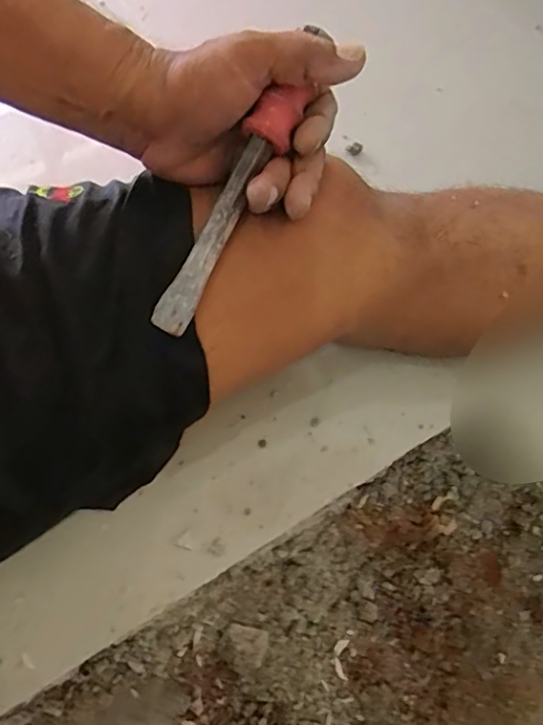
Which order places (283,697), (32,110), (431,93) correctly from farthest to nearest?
(431,93) → (283,697) → (32,110)

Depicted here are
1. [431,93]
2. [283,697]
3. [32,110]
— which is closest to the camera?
[32,110]

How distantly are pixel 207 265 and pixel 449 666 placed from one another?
34.1 centimetres

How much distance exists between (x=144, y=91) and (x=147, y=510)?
0.910 feet

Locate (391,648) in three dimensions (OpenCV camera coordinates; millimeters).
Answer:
(89, 213, 429)

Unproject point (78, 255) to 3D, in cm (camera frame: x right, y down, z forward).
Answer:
(-11.4, -6.3, 34.0)

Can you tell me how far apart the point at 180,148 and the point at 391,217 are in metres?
0.15

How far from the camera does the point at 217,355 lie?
1.247ft

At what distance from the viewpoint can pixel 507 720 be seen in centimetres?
39.8

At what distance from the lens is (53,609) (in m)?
0.39

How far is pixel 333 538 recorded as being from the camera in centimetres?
46.7

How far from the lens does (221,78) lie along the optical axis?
0.33m

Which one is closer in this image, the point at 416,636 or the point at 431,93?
the point at 416,636

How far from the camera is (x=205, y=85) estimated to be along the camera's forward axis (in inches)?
13.05

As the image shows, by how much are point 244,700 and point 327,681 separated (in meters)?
0.06

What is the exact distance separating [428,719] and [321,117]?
406 mm

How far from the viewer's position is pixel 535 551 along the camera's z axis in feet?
1.47

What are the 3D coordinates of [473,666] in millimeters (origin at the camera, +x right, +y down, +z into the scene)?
(149, 224, 425)

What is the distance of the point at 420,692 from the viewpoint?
40.9 centimetres

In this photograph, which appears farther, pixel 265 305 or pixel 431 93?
pixel 431 93

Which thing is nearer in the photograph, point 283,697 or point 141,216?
point 141,216

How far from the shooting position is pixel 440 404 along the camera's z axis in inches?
17.94

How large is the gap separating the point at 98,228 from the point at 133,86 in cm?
8.4
